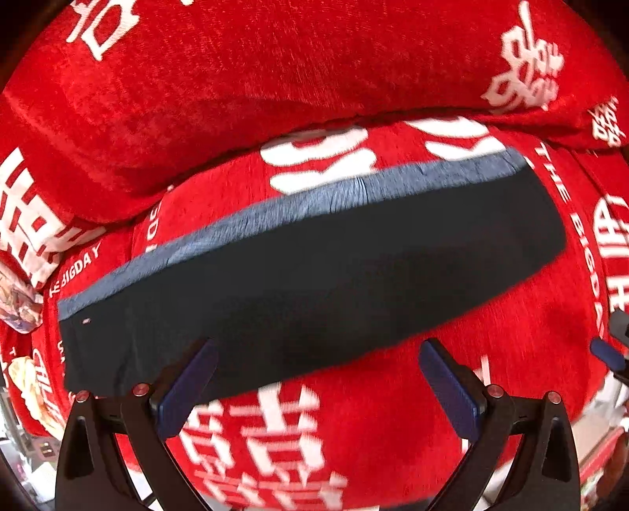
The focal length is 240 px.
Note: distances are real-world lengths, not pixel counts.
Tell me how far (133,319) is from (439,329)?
37.0 centimetres

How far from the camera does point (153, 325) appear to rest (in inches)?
9.91

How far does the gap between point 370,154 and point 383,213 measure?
9.1 cm

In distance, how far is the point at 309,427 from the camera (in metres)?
0.208

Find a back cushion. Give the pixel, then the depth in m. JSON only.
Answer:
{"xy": [275, 71], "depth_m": 0.166}

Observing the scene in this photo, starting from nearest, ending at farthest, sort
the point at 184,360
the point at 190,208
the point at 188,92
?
the point at 184,360 → the point at 188,92 → the point at 190,208

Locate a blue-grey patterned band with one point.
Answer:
(322,196)

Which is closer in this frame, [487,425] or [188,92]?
[487,425]

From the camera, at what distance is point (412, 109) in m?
0.252

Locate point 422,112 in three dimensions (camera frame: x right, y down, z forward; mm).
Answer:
(143, -212, 258)

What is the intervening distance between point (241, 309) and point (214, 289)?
0.040 m

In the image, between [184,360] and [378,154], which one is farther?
[378,154]

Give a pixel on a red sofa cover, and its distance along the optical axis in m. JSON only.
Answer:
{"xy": [394, 432], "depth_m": 0.195}

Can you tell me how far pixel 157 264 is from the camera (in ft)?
0.812

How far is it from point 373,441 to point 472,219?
0.247m

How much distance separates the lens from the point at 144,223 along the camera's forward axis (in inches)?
12.77

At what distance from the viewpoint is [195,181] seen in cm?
29.4

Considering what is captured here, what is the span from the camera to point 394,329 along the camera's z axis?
208 millimetres

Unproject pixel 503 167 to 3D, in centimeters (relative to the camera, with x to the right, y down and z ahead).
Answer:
(22.0, -11.9, 20.5)

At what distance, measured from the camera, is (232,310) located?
23.6 cm
